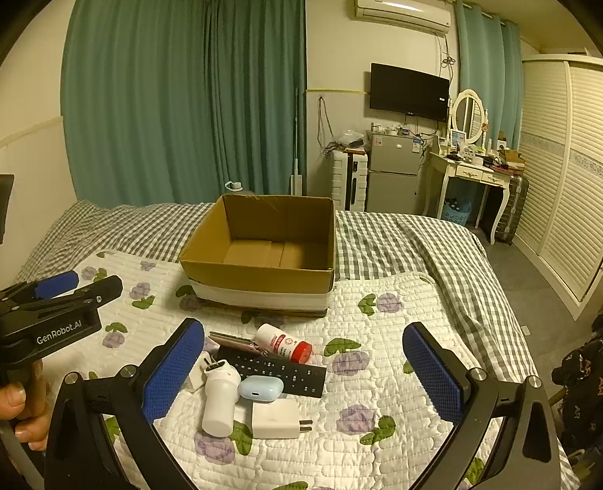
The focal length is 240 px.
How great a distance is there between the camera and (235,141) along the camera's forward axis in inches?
83.20

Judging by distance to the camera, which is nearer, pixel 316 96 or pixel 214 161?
pixel 316 96

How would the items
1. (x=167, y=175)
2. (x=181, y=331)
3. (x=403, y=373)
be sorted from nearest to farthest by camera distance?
(x=181, y=331)
(x=403, y=373)
(x=167, y=175)

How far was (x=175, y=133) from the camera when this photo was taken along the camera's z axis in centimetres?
147.5

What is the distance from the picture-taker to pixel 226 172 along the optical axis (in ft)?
7.365

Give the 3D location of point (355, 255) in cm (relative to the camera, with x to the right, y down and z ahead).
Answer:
(10.7, 2.1, 46.2)

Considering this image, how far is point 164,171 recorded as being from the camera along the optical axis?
142.6cm

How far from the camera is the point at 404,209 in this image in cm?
183.5

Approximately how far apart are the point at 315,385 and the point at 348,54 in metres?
2.276

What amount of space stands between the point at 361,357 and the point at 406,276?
18.3 cm

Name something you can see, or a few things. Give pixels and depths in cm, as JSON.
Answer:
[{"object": "white bottle", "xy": [220, 399], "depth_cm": 21.5}, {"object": "dressing table", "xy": [475, 170], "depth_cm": 145.7}, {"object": "small fridge", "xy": [394, 178], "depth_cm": 171.2}, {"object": "white charger", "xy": [276, 420], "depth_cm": 20.0}, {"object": "light-blue earbud case", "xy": [261, 388], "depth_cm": 23.4}, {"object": "red-capped tube", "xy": [283, 343], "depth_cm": 29.7}]

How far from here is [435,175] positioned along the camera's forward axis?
5.854 feet

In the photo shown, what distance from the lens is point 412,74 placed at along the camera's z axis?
4.873ft

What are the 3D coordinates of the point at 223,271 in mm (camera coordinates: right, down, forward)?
(-103, 35, 303)

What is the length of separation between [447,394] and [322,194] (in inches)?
89.70

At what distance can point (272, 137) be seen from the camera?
6.791ft

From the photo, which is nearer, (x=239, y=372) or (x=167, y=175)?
(x=239, y=372)
